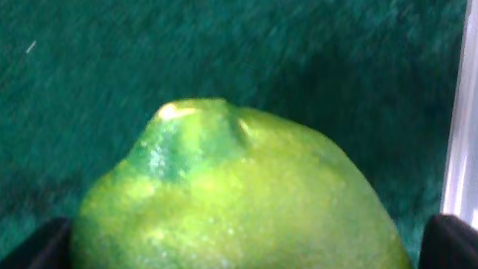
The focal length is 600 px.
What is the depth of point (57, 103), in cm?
24.0
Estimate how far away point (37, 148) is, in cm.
24.2
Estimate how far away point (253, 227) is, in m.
0.089
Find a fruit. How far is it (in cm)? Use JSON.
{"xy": [236, 231], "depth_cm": 8.8}
